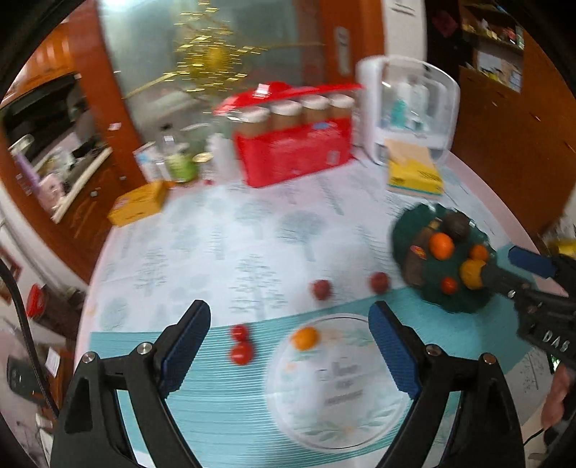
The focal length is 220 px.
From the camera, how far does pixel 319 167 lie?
520 mm

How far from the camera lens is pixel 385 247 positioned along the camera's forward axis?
369mm

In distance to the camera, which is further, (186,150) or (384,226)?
(186,150)

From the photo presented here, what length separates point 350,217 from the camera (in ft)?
1.395

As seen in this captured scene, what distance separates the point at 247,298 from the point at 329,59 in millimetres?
636

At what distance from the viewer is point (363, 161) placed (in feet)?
1.802

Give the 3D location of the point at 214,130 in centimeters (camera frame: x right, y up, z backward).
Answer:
(-18.1, 28.4, -48.1)

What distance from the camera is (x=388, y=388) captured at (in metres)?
0.225

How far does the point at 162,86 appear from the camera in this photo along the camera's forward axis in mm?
435

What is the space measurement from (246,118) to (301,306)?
0.354m

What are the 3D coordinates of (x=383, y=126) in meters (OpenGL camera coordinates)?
(0.228, 0.277, -0.434)

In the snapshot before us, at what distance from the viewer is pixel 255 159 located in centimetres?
44.3

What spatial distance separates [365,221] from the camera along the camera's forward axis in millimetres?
412

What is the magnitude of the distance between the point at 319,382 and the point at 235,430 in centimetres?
13.6

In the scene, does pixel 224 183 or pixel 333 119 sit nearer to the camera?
pixel 333 119

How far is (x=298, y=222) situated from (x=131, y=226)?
46.5 centimetres
